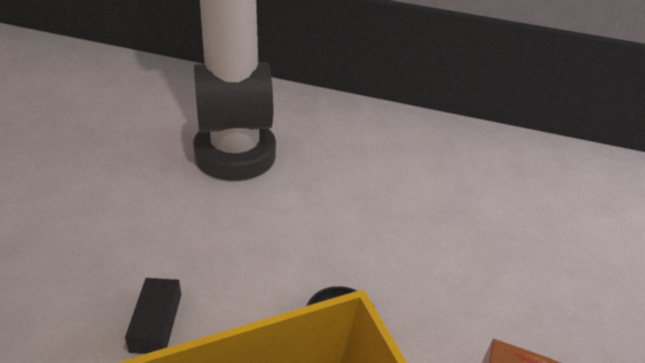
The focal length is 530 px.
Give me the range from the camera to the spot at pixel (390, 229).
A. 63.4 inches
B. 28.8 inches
B
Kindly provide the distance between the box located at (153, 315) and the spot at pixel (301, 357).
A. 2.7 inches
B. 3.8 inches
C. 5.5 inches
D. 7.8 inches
D
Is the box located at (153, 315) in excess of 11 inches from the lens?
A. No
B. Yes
B
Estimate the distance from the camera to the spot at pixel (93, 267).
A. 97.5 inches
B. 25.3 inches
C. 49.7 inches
B
